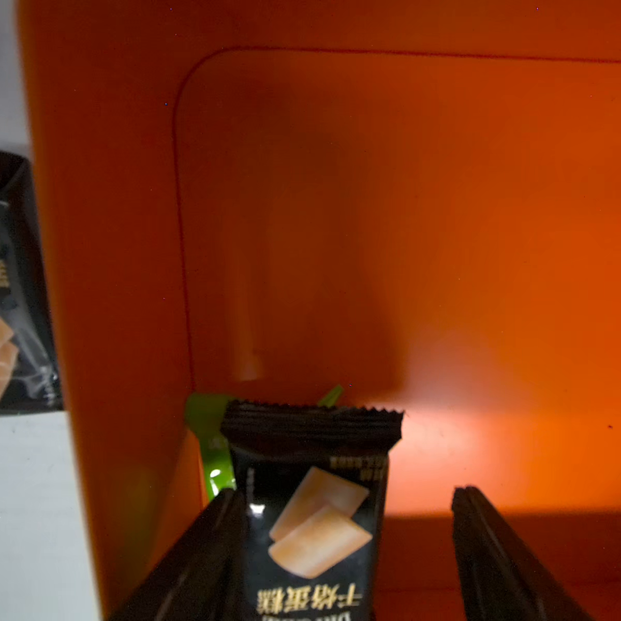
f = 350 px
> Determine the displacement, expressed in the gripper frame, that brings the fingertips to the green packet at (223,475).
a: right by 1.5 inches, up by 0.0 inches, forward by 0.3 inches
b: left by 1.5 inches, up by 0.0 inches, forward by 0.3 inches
b
